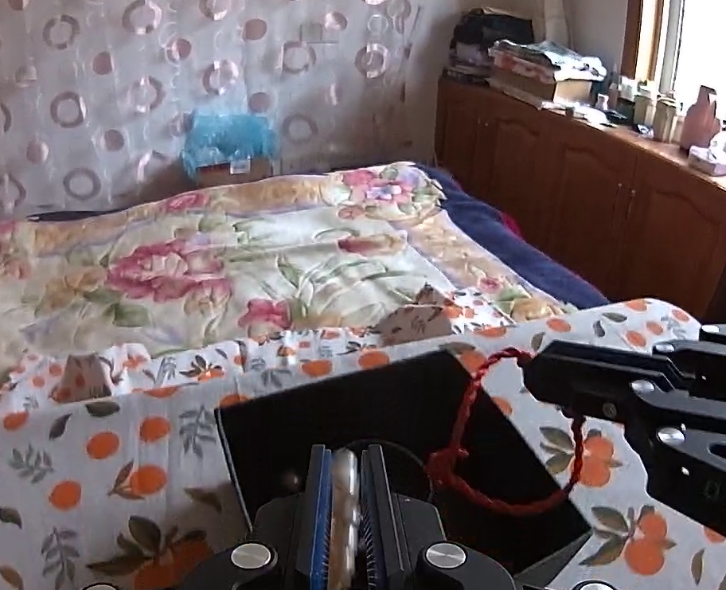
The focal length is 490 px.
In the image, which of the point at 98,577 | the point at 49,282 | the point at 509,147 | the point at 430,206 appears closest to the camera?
the point at 98,577

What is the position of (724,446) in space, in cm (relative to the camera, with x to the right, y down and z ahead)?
(9.1, 3.5, 9.4)

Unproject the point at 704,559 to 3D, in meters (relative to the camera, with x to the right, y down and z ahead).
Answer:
(0.200, 0.146, 0.200)

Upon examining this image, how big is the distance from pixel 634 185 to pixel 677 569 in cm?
138.0

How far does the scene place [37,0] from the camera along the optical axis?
1278 millimetres

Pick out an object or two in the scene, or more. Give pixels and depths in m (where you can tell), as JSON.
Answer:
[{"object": "white pearl necklace", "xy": [343, 513]}, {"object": "red cord", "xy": [464, 425]}, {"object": "tray", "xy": [348, 404], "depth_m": 0.243}]

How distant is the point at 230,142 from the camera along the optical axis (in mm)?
1861

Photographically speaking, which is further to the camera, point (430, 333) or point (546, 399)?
point (430, 333)

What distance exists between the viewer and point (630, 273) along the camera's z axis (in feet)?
4.560

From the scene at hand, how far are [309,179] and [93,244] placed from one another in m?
0.626

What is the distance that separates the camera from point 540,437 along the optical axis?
0.922 feet

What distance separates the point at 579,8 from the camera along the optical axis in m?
1.713

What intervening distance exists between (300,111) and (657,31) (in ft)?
5.052

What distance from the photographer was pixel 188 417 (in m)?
0.279

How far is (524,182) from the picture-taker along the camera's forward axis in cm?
178.0

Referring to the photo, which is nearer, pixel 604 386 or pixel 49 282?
pixel 604 386

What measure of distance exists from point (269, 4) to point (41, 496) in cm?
195.8

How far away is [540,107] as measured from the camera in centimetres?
159.4
